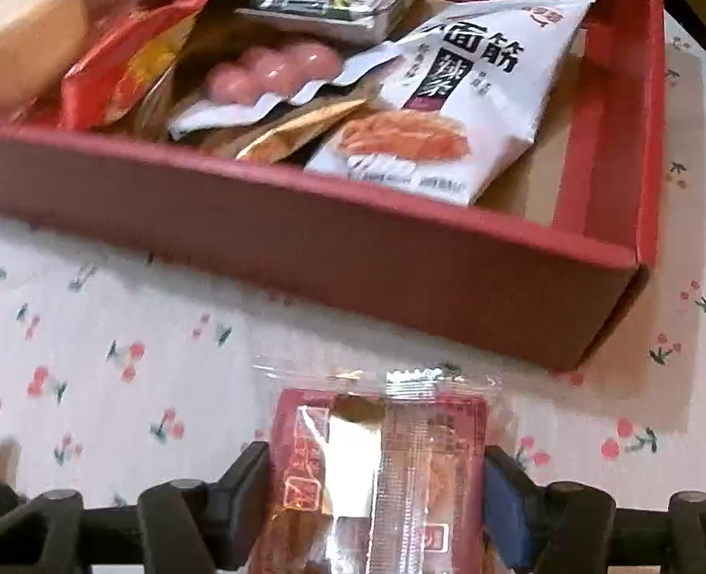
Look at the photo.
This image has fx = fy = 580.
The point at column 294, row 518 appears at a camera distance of 12.8 centimeters.
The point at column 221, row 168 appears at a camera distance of 13.7 centimeters.
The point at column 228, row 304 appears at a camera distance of 19.7 centimeters.
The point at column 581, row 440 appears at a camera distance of 16.2 centimeters.
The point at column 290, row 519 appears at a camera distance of 12.8 centimeters.
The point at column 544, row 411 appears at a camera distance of 16.7 centimeters.
